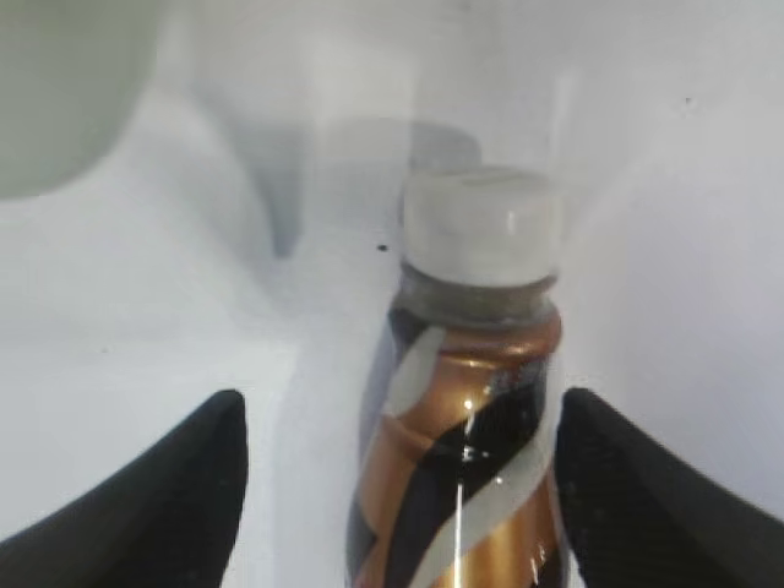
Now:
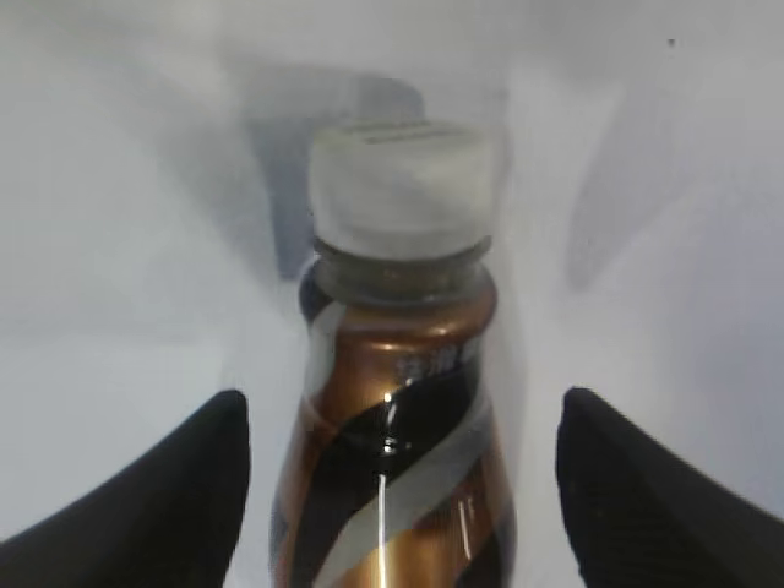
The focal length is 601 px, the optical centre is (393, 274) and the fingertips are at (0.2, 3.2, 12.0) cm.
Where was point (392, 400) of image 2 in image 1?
[471, 412]
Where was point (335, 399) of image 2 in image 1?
[429, 412]
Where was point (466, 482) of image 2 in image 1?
[533, 491]
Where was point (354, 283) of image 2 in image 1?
[447, 307]
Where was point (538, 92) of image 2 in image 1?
[578, 145]
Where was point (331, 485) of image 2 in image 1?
[422, 495]
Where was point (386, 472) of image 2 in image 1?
[464, 480]
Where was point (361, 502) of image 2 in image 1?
[450, 510]
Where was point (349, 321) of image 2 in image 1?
[446, 340]
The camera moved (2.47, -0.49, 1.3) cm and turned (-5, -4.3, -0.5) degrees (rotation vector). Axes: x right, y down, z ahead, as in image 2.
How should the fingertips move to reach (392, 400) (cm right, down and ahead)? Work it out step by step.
Same point in image 1: (471, 412)
Lens distortion: small
Corrected for the turn = (471, 412) rotated by (5, 4.3, 0.5) degrees = (515, 360)
Parallax in x = 515 - 392 = 123 px
Pixels from centre = 515 - 393 = 122 px
Depth = (focal length * move right - pixels from centre * move ahead) / parallax = (601 * 2.47 - 122 * 1.3) / 123 = (1484.47 - 158.6) / 123 = 1325.87 / 123 = 10.8 cm
Right of the camera = (x - centre x) * depth / focal length = (392 - 393) * 10.8 / 601 = 0.0 cm
Down from the camera = (y - centre y) * depth / focal length = (400 - 274) * 10.8 / 601 = 2.3 cm
From the fingertips = (right, down, depth) - fingertips = (0.0, 2.3, 10.8) - (0.2, 3.2, 12.0) = (-0.2, -0.9, -1.2) cm
Would the fingertips close on that exact spot? maybe
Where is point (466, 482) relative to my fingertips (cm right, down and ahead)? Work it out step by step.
Same point in image 1: (533, 491)
Lens distortion: small
Corrected for the turn = (533, 491) rotated by (5, 4.3, 0.5) degrees = (575, 438)
Parallax in x = 575 - 466 = 109 px
Pixels from centre = 575 - 393 = 182 px
Depth = (focal length * move right - pixels from centre * move ahead) / parallax = (601 * 2.47 - 182 * 1.3) / 109 = (1484.47 - 236.6) / 109 = 1247.87 / 109 = 11.4 cm
Right of the camera = (x - centre x) * depth / focal length = (466 - 393) * 11.4 / 601 = 1.4 cm
Down from the camera = (y - centre y) * depth / focal length = (482 - 274) * 11.4 / 601 = 3.9 cm
From the fingertips = (right, down, depth) - fingertips = (1.4, 3.9, 11.4) - (0.2, 3.2, 12.0) = (1.2, 0.7, -0.6) cm
Would the fingertips close on that exact spot? yes
